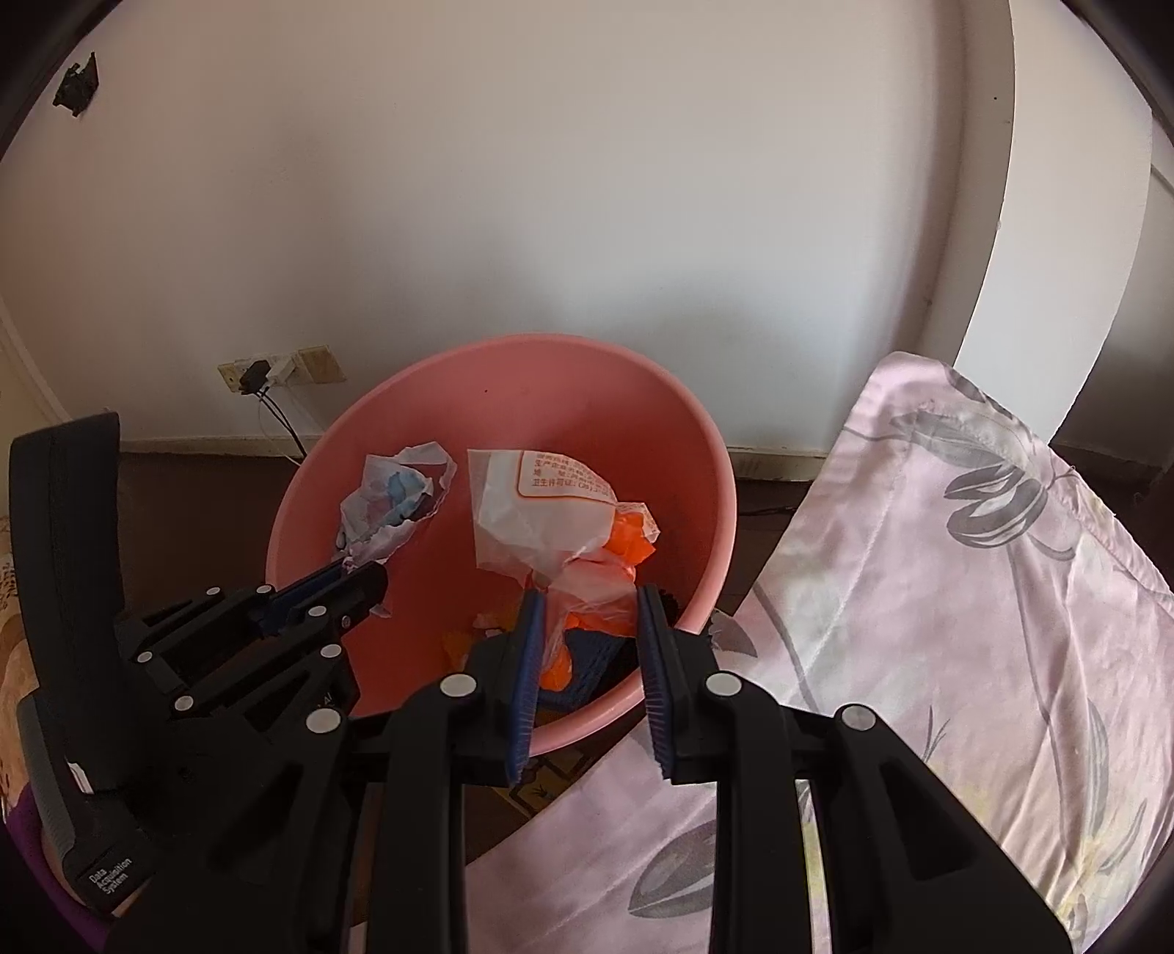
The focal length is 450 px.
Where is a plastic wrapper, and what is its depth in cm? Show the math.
Pixel: (552, 525)
Edges: (506, 575), (639, 503)
Apparent span = √((639 − 506)² + (575 − 503)²) = 151 px
Physical span ≈ 4.6 cm
Distance from the camera = focal length × physical span ÷ apparent span = 450 × 4.6 ÷ 151 = 13.7 cm
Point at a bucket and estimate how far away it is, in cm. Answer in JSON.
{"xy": [593, 402], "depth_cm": 26.4}
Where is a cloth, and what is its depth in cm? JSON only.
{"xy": [952, 584], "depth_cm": 16.0}
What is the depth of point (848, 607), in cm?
16.2
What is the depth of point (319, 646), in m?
0.12
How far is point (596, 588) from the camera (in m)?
0.12
